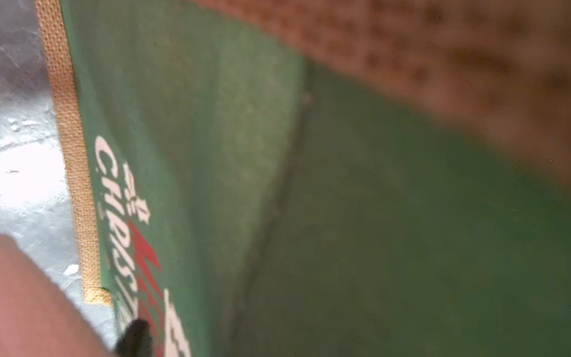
In the real scene, point (73, 115) and point (69, 209) are separated by 6.8 cm, point to point.
Point (24, 74) lies at roughly 18.5 cm from the camera.
The distance between the lens and point (69, 209) is 24.1 cm.
